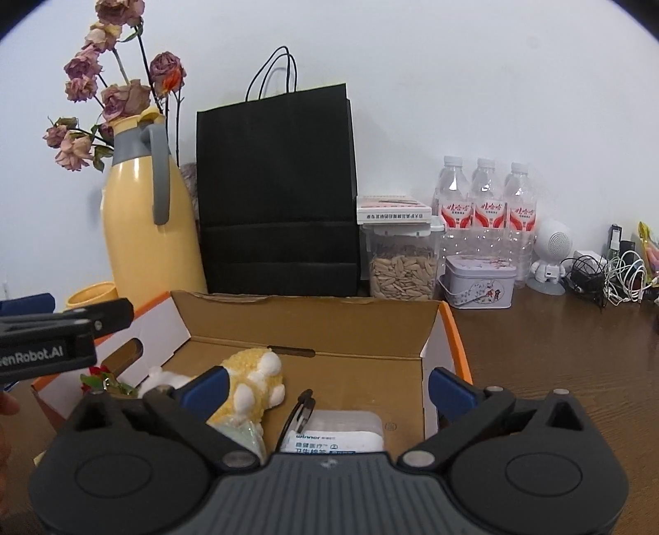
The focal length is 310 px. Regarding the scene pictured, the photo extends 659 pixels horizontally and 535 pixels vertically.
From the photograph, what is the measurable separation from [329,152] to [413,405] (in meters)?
0.335

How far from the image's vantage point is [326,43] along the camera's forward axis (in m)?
0.412

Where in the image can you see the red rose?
(99, 377)

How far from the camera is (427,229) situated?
1.253 feet

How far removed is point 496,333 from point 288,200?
0.344m

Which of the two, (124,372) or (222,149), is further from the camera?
(222,149)

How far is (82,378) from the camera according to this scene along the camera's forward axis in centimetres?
20.4

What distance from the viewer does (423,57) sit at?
0.399 m

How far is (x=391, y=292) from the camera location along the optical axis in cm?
44.4

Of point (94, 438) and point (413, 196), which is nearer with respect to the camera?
point (94, 438)

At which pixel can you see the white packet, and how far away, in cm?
[338, 436], 17.1 cm

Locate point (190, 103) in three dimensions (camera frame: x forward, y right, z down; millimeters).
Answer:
(481, -282, -391)

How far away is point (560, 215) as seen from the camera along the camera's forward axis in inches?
18.28

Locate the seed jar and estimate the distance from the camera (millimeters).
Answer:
(402, 264), 421 millimeters

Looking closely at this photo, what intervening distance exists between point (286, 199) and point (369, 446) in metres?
0.364

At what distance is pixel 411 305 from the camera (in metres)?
0.294

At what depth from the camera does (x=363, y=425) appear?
0.587 feet

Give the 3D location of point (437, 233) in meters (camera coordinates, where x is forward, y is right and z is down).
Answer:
(0.400, 0.148, -0.087)

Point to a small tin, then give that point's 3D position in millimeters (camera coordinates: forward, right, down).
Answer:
[480, 282], at (408, 218, -21)

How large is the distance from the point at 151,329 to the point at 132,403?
281mm

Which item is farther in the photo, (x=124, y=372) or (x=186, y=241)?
(x=186, y=241)

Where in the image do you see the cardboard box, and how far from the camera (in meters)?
[305,321], 0.327 meters

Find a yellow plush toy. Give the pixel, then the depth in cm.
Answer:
(255, 391), 21.5 cm
